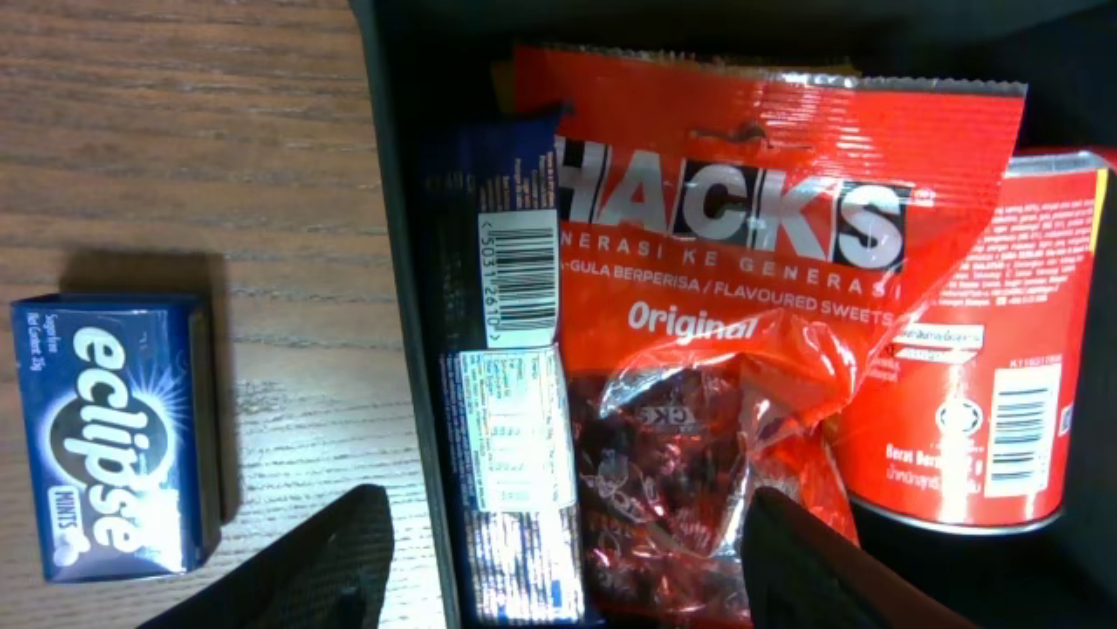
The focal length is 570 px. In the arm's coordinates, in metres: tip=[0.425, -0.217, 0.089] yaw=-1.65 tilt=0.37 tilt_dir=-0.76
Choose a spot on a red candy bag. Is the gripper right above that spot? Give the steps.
Red candy bag: at (777, 194)
Going straight down, the gripper lands at: (517, 431)
Error right in the image ≈ 0.060 m
Error up in the image ≈ 0.056 m
Image right, in the arm's axes = (cos(yaw), sin(yaw)) = (cos(-1.65), sin(-1.65)) = (-0.079, -0.997)
Image up, in the arm's axes = (-sin(yaw), cos(yaw)) = (0.997, -0.079)
Move = error right * image right + error up * image up = 0.060 * (-0.079, -0.997) + 0.056 * (0.997, -0.079) = (0.051, -0.064) m
Goal = tip + move = (0.425, -0.217) + (0.051, -0.064) = (0.476, -0.281) m
Length of the move = sqrt(0.051^2 + (-0.064)^2) = 0.082 m
Lined up (within 0.02 m)? 0.082 >= 0.02, so no
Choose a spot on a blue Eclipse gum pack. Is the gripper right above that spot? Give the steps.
Blue Eclipse gum pack: at (114, 360)
Going straight down, the gripper lands at: (517, 431)
Error right in the image ≈ -0.098 m
Error up in the image ≈ 0.012 m
Image right, in the arm's axes = (cos(yaw), sin(yaw)) = (cos(-1.65), sin(-1.65)) = (-0.079, -0.997)
Image up, in the arm's axes = (-sin(yaw), cos(yaw)) = (0.997, -0.079)
Move = error right * image right + error up * image up = -0.098 * (-0.079, -0.997) + 0.012 * (0.997, -0.079) = (0.020, 0.097) m
Goal = tip + move = (0.425, -0.217) + (0.020, 0.097) = (0.445, -0.120) m
Length of the move = sqrt(0.020^2 + 0.097^2) = 0.099 m
Lined up (within 0.02 m)? 0.099 >= 0.02, so no
